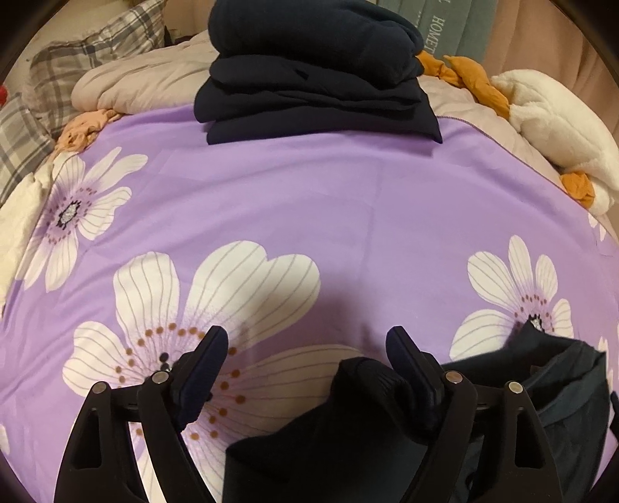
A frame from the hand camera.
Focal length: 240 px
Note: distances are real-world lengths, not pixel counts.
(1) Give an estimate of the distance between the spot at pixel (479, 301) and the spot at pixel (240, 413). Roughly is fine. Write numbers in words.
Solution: Eight inches
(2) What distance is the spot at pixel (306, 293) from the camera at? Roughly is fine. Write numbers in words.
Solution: Six inches
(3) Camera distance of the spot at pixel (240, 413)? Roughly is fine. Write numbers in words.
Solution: Five inches
